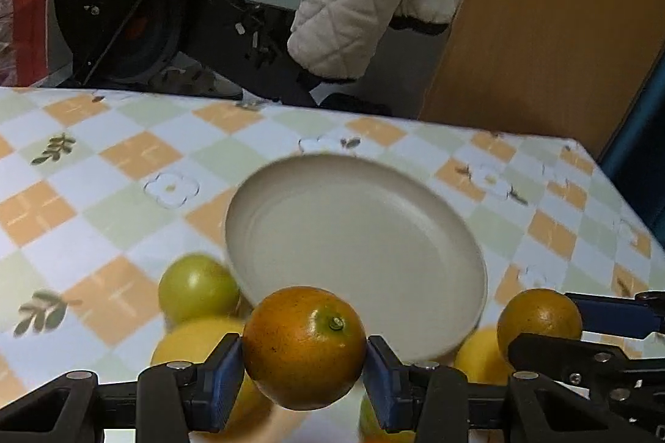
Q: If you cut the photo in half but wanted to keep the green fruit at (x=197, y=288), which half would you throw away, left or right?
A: Right.
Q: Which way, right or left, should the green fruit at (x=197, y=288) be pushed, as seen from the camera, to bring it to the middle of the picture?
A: Right.
